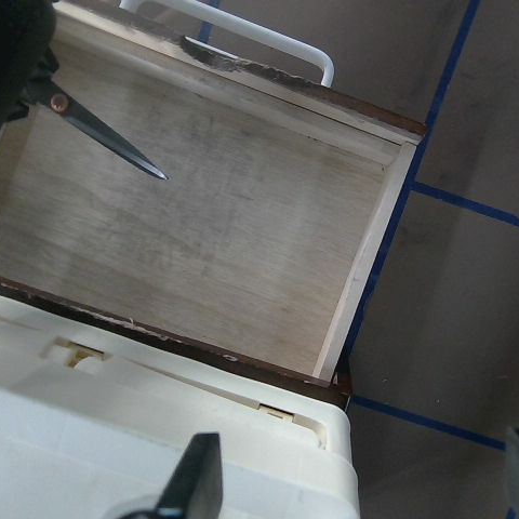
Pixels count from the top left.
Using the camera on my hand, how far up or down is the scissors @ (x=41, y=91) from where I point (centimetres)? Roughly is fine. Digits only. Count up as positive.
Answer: +14
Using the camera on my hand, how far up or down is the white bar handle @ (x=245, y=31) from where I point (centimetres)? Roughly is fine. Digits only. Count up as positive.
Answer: +20
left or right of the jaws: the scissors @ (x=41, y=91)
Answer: left
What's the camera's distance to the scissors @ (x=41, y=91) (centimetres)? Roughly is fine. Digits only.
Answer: 30
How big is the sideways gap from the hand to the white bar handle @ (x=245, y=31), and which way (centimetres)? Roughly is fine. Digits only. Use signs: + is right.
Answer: -7
